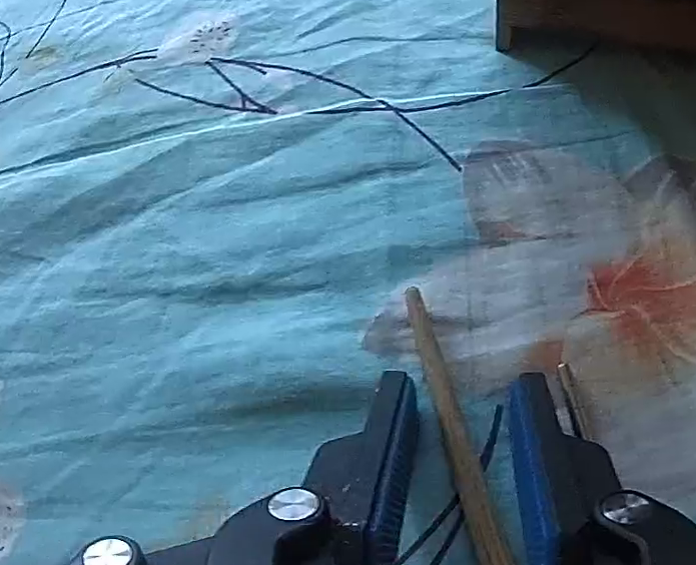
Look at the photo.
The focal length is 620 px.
Input: Of the teal cloth at (137, 230) and the wooden chopstick at (488, 511), which one is farther from the camera?
Output: teal cloth
Input: Estimate depth: the spot at pixel (499, 138). (Unit: metres) Number only.
Output: 0.164
Input: What is the distance between the wooden chopstick at (488, 511) and the teal cloth at (137, 230), measured point to point (metres)? Number only.
Output: 0.114
Input: I need to know: is the spot at pixel (417, 558) nearer the camera than the spot at pixel (597, 171) is? True or false?
Output: true
Input: What distance separates the spot at pixel (417, 558) from the spot at pixel (400, 56) (metres)? Number only.
Output: 0.147
Input: how much farther is the spot at pixel (400, 56) compared to the spot at pixel (201, 354)
(Unit: metres) Number only.
Output: 0.047
Input: In three-dimensional space, how far apart are the spot at pixel (41, 503) and the spot at pixel (201, 354) (metres)? Number only.
Output: 0.054
